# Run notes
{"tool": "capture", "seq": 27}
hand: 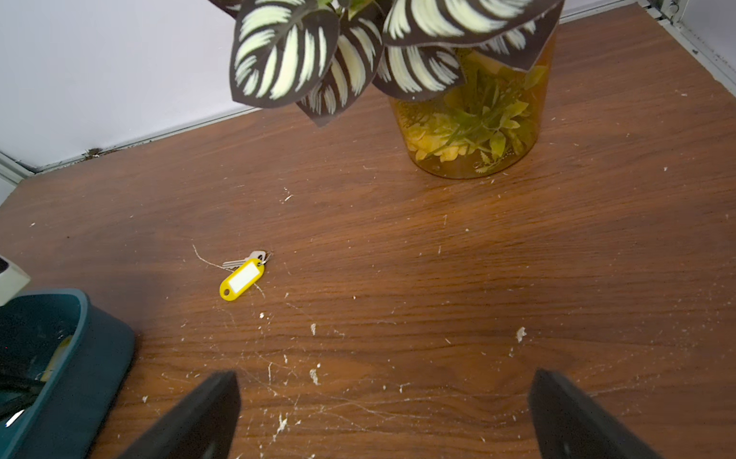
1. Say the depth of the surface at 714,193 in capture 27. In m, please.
0.240 m
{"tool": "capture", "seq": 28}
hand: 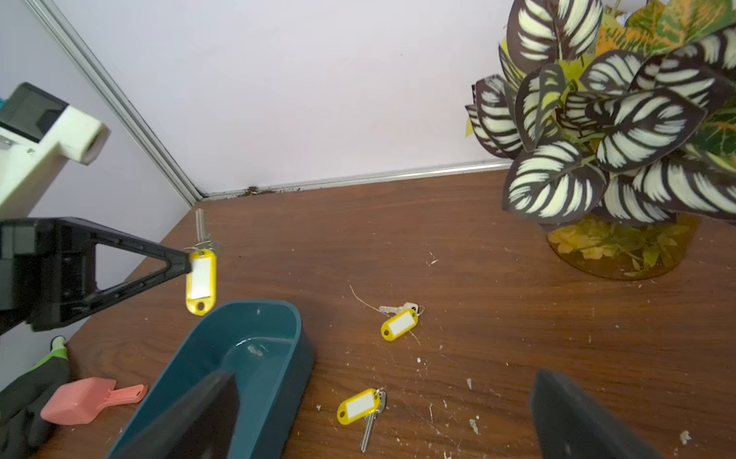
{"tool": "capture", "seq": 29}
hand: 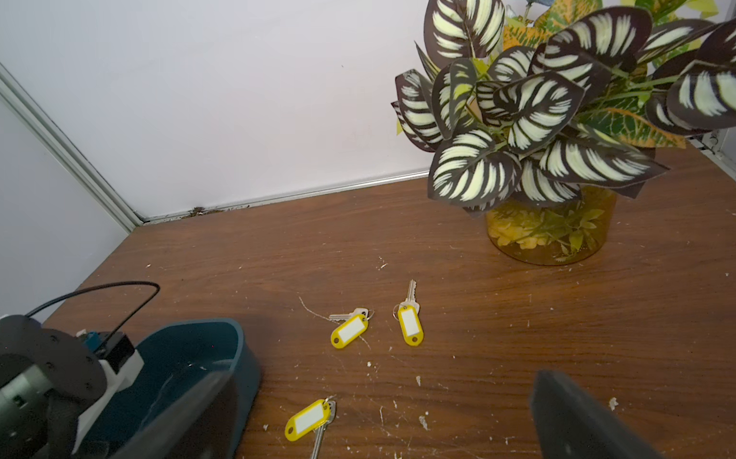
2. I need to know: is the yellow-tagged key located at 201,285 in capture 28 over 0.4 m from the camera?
no
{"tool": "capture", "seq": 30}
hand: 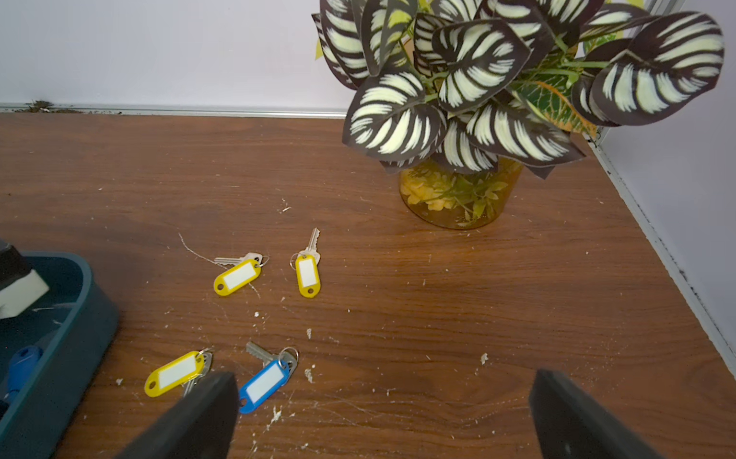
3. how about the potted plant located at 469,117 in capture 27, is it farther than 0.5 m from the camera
no
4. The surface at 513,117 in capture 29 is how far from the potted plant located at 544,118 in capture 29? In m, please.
0.030 m
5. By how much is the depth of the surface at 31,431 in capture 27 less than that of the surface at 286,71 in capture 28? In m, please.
0.341 m
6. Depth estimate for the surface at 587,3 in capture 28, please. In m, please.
0.209 m
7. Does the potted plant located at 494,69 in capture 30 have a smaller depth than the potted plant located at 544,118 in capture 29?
yes
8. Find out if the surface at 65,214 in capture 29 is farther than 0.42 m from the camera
yes
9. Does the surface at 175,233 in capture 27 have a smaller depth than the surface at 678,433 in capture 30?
no
